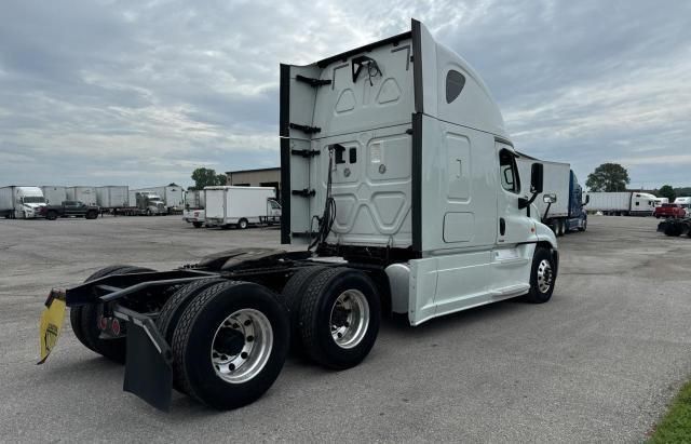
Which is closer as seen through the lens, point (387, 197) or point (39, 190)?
point (387, 197)

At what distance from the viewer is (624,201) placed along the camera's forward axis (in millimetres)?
63250

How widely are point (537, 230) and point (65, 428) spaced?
22.0ft

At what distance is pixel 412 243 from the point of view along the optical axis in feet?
17.4

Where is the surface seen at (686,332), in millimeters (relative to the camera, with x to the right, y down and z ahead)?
(4390, 1419, 6117)

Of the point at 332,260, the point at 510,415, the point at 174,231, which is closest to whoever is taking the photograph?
the point at 510,415

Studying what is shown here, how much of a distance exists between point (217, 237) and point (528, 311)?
1862cm

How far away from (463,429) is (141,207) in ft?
186

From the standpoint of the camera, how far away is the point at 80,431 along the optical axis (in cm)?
332

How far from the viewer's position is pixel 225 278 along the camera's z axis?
4305 millimetres

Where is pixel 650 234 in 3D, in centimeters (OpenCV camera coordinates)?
(1689, 72, 2628)

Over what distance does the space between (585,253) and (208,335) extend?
16.3 metres

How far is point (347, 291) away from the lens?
4.62m

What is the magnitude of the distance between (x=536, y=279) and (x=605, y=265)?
7115 mm

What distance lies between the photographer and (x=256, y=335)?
3.94m

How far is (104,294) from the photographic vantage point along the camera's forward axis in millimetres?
4195

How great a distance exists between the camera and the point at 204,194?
30172mm

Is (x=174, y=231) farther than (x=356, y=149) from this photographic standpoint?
Yes

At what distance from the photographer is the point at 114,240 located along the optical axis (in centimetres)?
2070

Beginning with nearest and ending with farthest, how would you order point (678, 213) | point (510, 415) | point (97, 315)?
point (510, 415) → point (97, 315) → point (678, 213)

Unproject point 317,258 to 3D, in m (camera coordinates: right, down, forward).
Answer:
(-0.36, 0.47, 6.13)

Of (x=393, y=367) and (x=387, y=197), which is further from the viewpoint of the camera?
(x=387, y=197)

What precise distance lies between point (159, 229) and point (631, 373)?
93.6 feet
